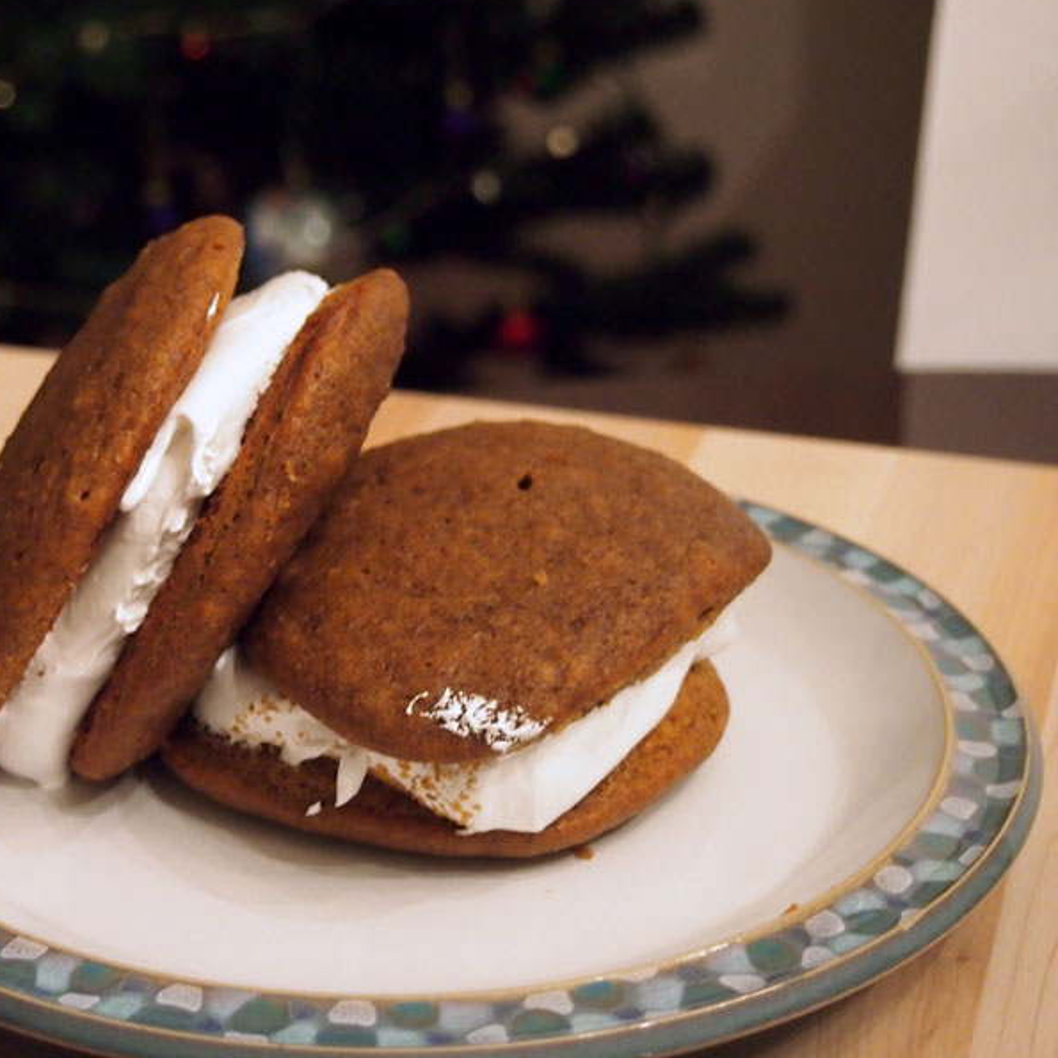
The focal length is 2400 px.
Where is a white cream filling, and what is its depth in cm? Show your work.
Pixel: (461, 785)
Edges: (205, 726), (664, 715)
Span in pixels = sqrt((664 - 205)**2 + (726 - 715)**2) = 459 px
True span ~ 6.9 cm
Distance from the camera = focal length * true span / span in pixels = 2400 * 6.9 / 459 = 36.1 cm
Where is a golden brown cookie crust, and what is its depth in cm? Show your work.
Pixel: (416, 822)
Edges: (182, 779), (710, 753)
Span in pixels = sqrt((710 - 182)**2 + (779 - 753)**2) = 529 px
True span ~ 8.1 cm
Distance from the camera = focal length * true span / span in pixels = 2400 * 8.1 / 529 = 36.7 cm
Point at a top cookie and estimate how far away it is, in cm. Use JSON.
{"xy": [68, 479], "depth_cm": 35.4}
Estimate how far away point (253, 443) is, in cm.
36.0
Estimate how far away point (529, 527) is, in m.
0.372
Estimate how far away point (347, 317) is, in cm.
36.6
